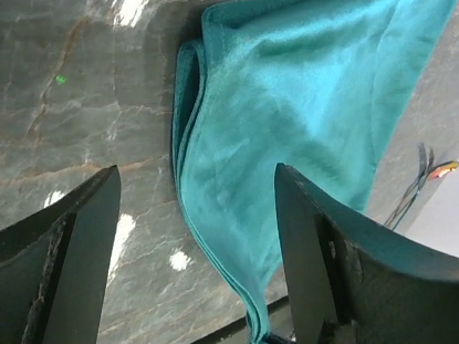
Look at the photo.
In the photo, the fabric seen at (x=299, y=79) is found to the right of the gripper.
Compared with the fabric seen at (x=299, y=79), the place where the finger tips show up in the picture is lower.
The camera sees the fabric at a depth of 22.7 centimeters.
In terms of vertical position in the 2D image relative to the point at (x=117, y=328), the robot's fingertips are further up.
